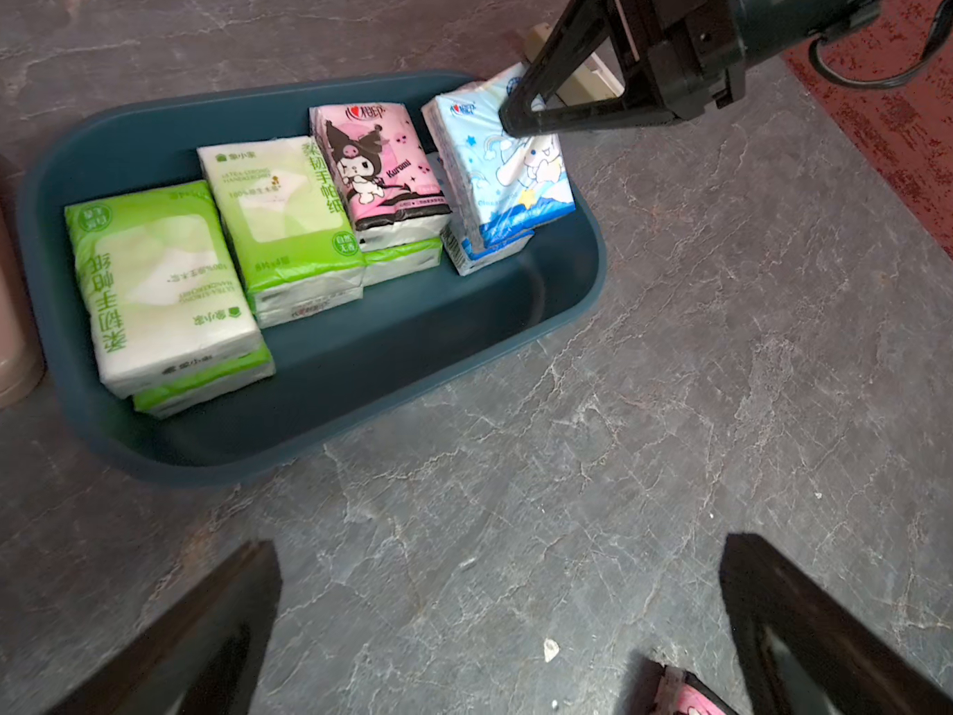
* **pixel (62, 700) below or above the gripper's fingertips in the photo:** Below.
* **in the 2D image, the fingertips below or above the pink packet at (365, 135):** Below.
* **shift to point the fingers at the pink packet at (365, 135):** Left by 7 cm, up by 5 cm.
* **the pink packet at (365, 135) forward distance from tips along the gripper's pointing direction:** 20 cm.
